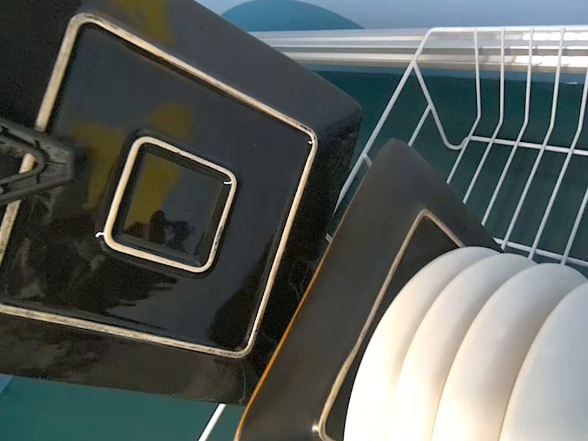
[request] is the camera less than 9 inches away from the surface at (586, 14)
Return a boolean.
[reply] False
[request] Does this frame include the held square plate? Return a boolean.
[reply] True
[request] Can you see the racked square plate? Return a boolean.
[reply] True
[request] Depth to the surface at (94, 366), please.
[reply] 9.1 inches.
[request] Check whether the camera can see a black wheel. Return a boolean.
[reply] False
